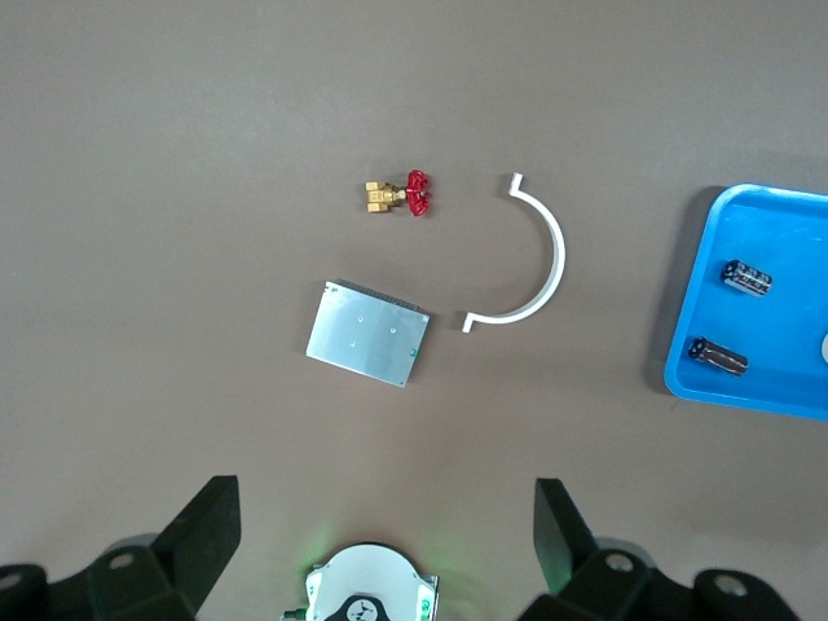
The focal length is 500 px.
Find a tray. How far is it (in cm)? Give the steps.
Position in the image: (766, 227)
Opposite edges: (744, 406), (777, 189)
Span in the image = √((777 − 744)² + (406 − 189)²) = 219 px
Actual span ≈ 26.3 cm
Distance = focal length × actual span / span in the image = 500 × 26.3 / 219 = 60.0 cm
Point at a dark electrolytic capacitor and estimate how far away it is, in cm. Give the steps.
Position in the image: (708, 352)
Opposite edges: (691, 344), (746, 370)
Span in the image = √((746 − 691)² + (370 − 344)²) = 61 px
Actual span ≈ 7.1 cm
Distance = focal length × actual span / span in the image = 500 × 7.1 / 61 = 58.2 cm
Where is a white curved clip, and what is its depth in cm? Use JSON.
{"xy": [559, 259], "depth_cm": 59.2}
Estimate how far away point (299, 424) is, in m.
0.69
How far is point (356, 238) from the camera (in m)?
0.62
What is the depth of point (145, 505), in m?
0.73
